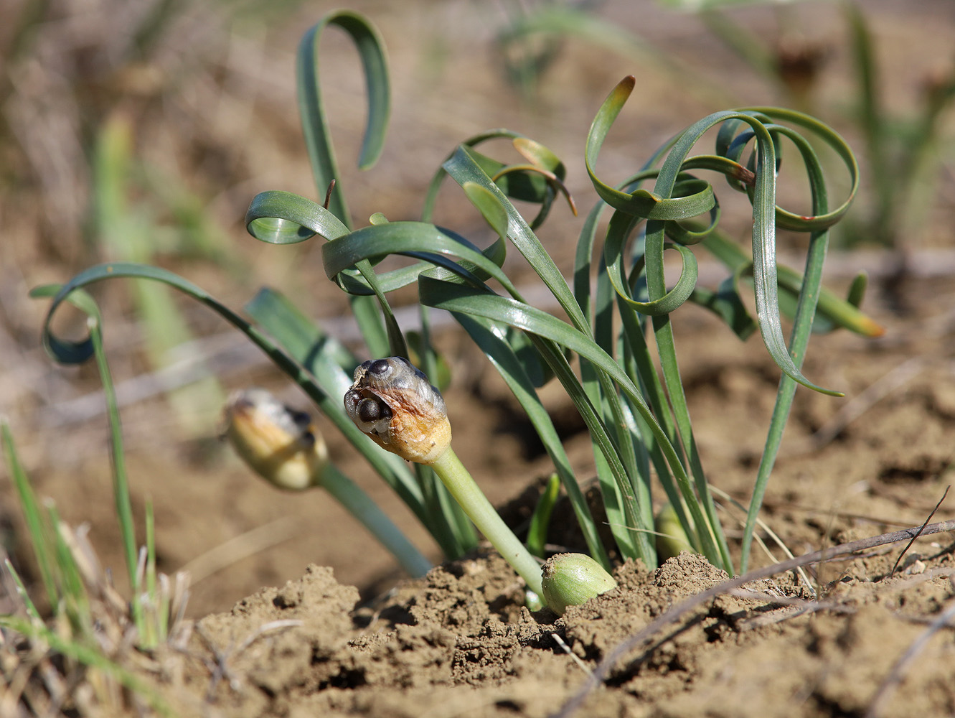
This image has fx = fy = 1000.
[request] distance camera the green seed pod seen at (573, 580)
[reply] Somewhere near 13.5cm.
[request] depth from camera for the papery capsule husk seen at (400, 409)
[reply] Its depth is about 12.7cm.
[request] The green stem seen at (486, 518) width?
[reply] I'd put it at 0.3cm.
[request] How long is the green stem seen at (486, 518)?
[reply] About 2.4cm.
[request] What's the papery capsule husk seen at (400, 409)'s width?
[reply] It measures about 1.0cm.
